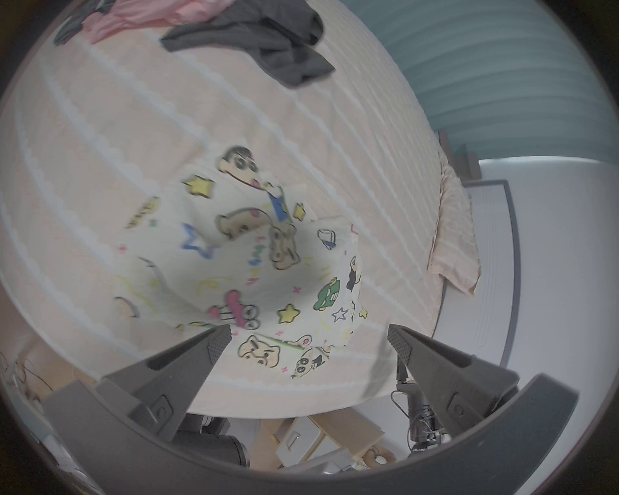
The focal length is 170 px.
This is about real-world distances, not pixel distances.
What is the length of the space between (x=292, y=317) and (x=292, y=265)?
5.4 cm

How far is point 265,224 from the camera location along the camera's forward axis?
147 millimetres

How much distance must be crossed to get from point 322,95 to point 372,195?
21.6 centimetres

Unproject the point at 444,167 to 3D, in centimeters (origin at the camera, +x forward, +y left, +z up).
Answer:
(72.5, -76.3, 45.2)

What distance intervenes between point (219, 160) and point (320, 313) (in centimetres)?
19.4

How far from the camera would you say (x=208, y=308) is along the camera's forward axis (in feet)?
0.39

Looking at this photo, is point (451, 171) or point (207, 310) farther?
point (451, 171)

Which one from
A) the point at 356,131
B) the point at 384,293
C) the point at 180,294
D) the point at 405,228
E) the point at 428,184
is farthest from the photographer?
the point at 428,184

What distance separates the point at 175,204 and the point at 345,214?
0.23 m

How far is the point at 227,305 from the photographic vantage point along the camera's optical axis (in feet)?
0.41

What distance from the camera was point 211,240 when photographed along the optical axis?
12.0 cm

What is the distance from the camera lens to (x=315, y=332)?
0.19 metres

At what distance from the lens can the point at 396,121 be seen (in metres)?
0.42

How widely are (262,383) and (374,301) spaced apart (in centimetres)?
27.2

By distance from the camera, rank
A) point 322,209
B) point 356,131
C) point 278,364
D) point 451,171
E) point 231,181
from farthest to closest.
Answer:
point 451,171, point 356,131, point 322,209, point 278,364, point 231,181

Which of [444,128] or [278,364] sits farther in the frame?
[444,128]

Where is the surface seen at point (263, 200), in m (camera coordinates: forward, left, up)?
(0.154, 0.043, 0.045)

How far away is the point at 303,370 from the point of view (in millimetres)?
193

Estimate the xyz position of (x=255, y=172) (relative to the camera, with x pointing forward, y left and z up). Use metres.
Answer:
(0.148, 0.051, 0.072)

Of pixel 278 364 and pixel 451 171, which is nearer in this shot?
pixel 278 364

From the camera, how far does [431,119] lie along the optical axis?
93.2 centimetres

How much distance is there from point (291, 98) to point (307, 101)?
0.03 meters

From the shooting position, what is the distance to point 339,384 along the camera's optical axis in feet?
0.97
